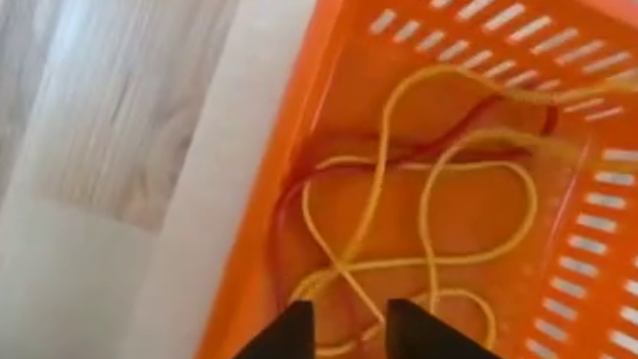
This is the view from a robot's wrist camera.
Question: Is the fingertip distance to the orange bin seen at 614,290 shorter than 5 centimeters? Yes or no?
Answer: No

